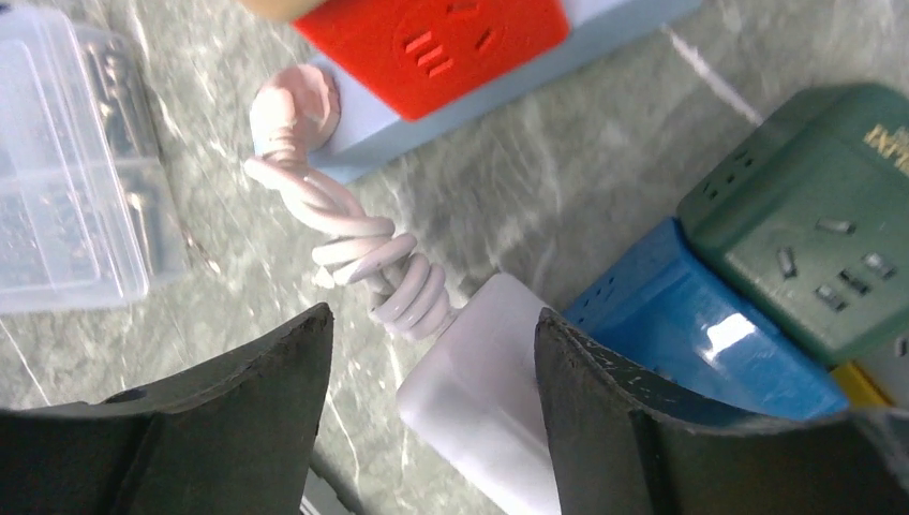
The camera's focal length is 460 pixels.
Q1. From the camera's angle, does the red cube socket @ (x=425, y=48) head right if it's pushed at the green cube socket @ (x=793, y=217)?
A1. yes

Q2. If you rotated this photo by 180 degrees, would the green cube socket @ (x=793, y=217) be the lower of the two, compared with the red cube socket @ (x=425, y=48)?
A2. no

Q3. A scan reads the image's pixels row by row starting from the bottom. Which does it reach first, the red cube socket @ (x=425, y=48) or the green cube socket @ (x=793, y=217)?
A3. the green cube socket

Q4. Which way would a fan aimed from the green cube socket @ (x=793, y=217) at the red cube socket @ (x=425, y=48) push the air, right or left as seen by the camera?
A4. left

